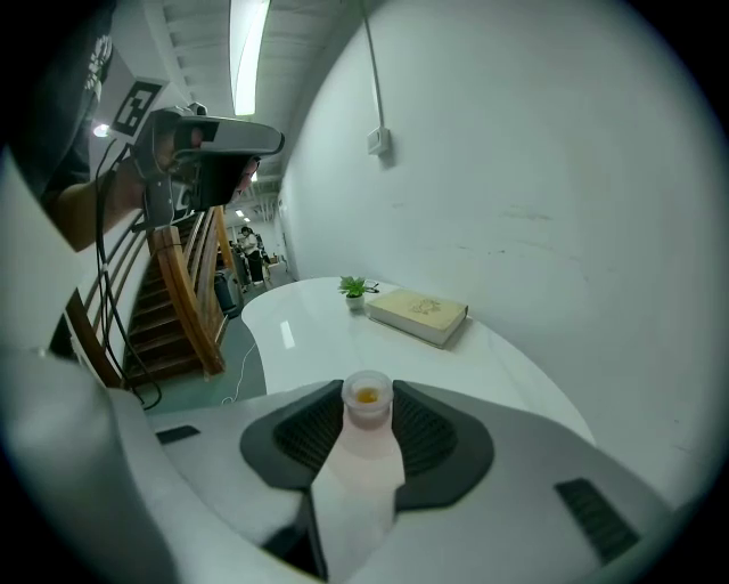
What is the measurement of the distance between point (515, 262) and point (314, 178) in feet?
5.039

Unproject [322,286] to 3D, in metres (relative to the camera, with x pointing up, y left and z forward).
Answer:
(0.028, 0.204, 0.795)

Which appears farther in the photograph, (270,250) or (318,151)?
(270,250)

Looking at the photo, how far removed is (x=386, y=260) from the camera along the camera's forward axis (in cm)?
75.7

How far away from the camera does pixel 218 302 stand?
1840mm

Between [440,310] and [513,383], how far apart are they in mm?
217

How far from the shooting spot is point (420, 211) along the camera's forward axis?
0.523 m

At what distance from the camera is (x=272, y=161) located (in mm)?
2602

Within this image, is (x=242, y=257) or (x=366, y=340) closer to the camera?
(x=366, y=340)

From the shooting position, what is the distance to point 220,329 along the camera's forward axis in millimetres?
1684

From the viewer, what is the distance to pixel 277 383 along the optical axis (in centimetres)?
26.2

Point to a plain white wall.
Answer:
(548,227)

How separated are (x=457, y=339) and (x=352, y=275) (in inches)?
33.23

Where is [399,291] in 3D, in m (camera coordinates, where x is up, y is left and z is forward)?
(0.005, -0.102, 0.525)

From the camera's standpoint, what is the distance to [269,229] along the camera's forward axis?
4.313 metres

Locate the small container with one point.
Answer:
(362, 468)

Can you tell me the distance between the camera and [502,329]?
379 mm

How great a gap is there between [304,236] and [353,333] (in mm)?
2003

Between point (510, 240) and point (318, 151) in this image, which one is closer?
point (510, 240)
